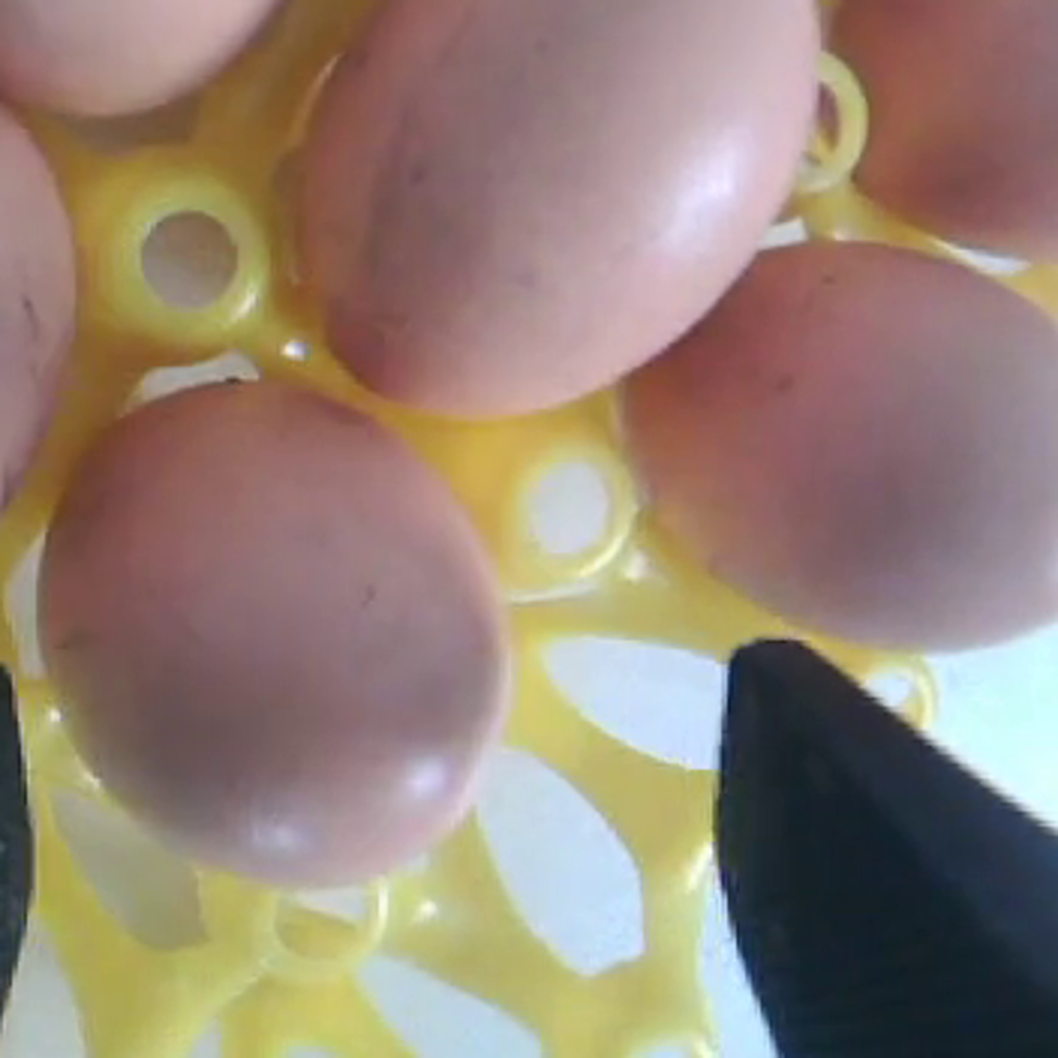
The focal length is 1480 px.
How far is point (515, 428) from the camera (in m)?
0.15
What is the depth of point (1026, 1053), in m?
0.07
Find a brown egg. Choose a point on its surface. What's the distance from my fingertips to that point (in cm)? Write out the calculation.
Where the fingertips would meet: pixel (369, 767), depth ≈ 12.0 cm
Brown egg: pixel (272, 605), depth ≈ 11.9 cm
Ahead = object depth - fingertip depth = 11.9 - 12.0 = -0.1 cm
Right of the fingertips ≈ -0.8 cm
Down from the fingertips ≈ -1.3 cm
Distance = sqrt(ahead^2 + right^2 + down^2) = sqrt((-0.1)^2 + (-0.8)^2 + (-1.3)^2) = 1.5 cm
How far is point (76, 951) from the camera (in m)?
0.17
